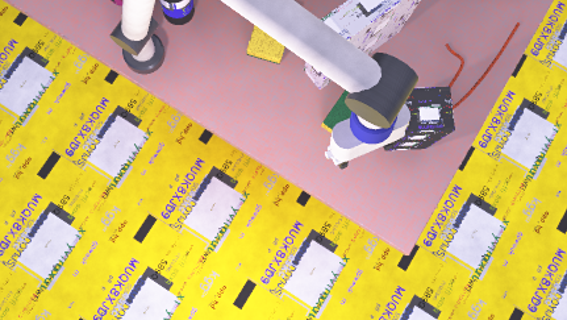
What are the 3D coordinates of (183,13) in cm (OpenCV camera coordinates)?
(-18.3, -26.7, 127.5)

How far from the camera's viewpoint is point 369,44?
1.233 meters

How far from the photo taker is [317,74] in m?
1.267

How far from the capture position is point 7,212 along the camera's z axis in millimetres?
2156

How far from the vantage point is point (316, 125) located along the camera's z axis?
1315 mm

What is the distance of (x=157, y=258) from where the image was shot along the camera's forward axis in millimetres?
2166

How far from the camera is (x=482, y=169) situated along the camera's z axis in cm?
227.1

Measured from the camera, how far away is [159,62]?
1287mm

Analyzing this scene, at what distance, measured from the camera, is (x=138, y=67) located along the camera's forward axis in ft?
4.185

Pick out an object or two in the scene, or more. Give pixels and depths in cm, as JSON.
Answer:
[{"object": "box", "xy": [426, 119], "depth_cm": 114.0}]
